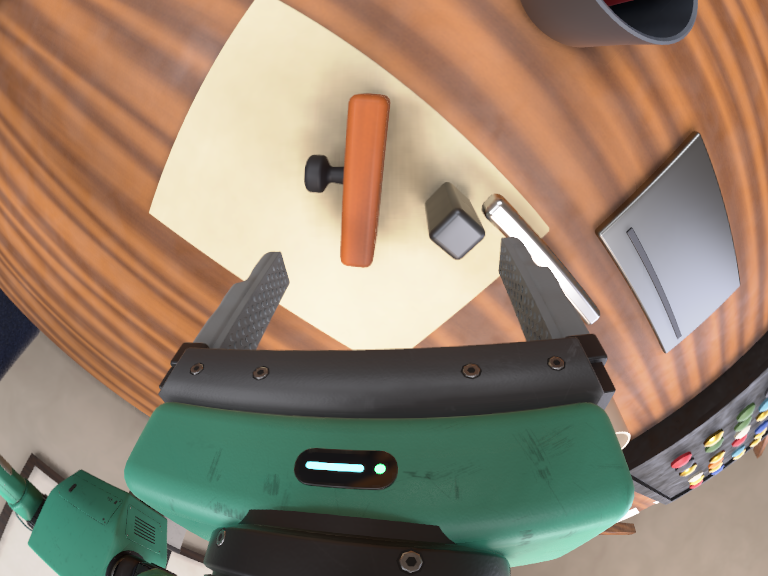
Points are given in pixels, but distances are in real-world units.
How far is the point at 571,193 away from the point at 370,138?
0.185 m

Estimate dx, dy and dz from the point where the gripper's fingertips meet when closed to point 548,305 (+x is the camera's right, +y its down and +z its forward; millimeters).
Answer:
(54, 20, -60)

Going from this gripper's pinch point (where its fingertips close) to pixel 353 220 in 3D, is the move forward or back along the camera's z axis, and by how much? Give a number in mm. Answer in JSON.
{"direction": "forward", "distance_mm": 50}

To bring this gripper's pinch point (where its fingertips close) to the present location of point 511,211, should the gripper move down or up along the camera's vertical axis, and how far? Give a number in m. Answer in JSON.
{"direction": "up", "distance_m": 0.035}

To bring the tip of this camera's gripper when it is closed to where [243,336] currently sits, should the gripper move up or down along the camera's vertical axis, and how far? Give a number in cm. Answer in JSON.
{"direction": "down", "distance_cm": 3.3}

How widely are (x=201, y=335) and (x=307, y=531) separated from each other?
9.4cm

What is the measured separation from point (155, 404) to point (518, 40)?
2.480 ft

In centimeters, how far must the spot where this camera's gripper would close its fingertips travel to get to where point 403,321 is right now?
18.1

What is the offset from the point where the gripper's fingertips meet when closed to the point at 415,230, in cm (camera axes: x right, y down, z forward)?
(2.4, -3.6, 11.6)

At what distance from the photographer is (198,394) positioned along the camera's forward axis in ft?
0.232

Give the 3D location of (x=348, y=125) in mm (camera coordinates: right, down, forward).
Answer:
(-21, -97, 181)

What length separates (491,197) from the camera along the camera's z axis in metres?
0.201

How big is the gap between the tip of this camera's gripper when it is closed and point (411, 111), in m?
0.134

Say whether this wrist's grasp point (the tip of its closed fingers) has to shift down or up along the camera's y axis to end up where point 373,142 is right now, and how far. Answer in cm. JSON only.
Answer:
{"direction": "up", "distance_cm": 7.3}

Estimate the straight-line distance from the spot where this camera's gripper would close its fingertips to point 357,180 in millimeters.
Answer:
66

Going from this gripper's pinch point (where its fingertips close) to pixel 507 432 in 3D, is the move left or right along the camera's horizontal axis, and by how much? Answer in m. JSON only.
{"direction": "right", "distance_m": 0.021}

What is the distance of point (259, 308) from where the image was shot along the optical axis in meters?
0.137

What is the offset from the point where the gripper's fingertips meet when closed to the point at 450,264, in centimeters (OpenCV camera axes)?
(5.8, -0.8, 13.3)

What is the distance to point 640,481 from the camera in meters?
0.523

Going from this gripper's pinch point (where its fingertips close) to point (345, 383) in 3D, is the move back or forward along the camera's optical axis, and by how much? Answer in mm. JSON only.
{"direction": "back", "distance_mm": 93}
